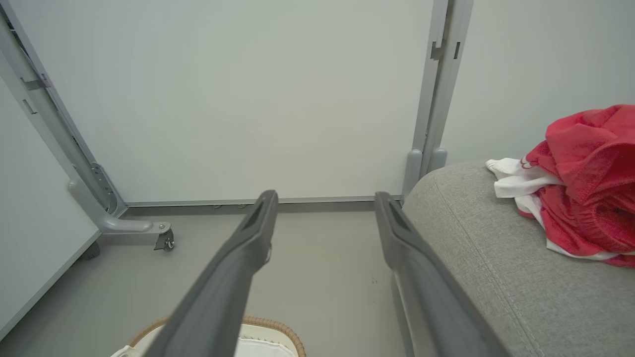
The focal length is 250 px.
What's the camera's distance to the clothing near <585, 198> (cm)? 20.9
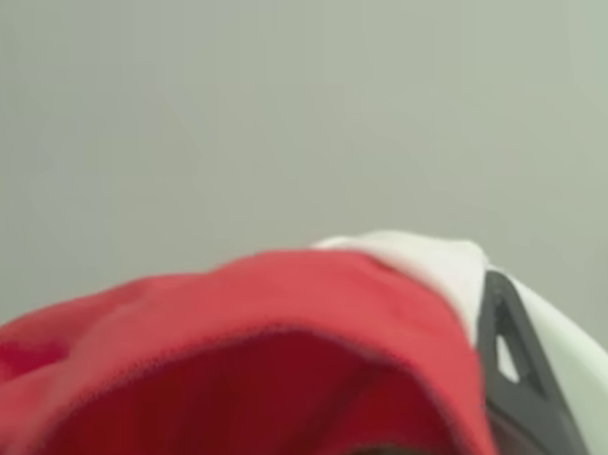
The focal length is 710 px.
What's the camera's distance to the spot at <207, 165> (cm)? 59.8
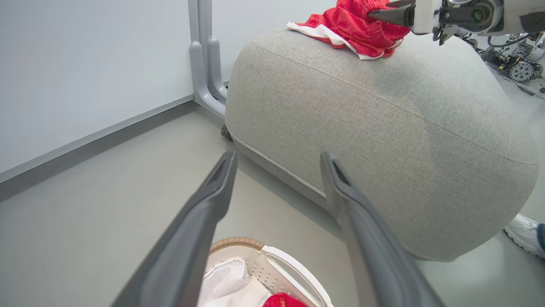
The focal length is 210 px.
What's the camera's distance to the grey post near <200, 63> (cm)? 61.7
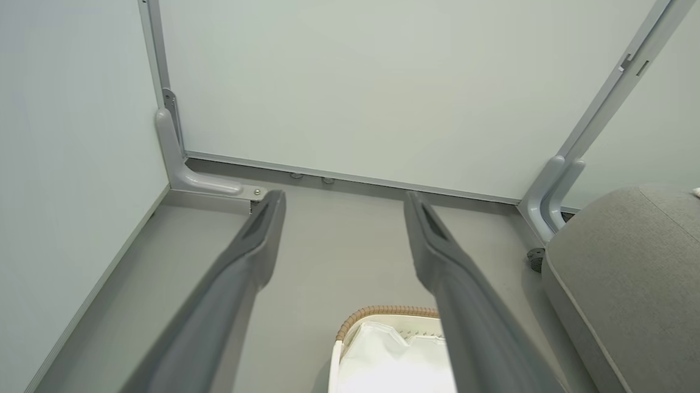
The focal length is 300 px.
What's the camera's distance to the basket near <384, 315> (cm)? 44.3
